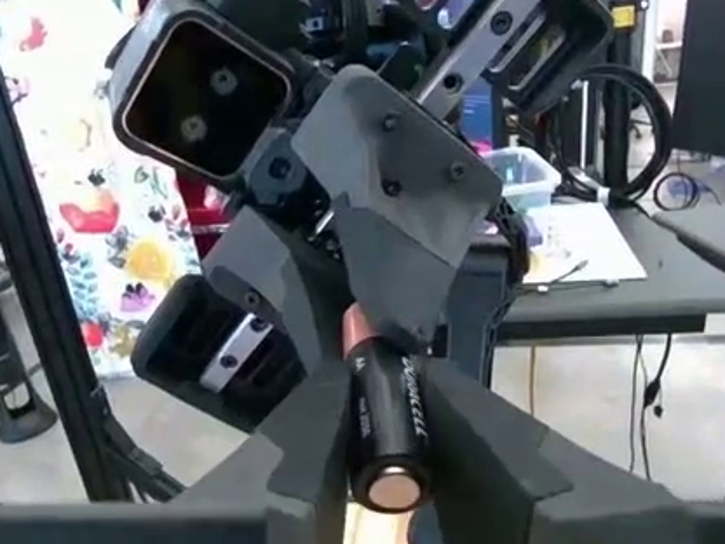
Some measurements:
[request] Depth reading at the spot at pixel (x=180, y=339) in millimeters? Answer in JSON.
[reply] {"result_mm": 208}
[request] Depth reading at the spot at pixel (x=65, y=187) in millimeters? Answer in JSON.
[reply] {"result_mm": 2405}
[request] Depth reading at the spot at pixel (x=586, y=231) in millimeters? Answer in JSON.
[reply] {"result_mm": 1086}
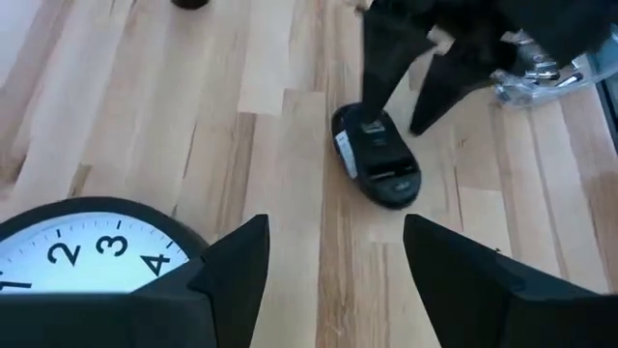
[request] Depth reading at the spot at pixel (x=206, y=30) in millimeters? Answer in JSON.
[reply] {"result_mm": 345}
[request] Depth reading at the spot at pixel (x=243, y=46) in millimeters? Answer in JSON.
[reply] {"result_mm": 342}
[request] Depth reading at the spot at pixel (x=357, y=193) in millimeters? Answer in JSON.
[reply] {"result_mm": 294}
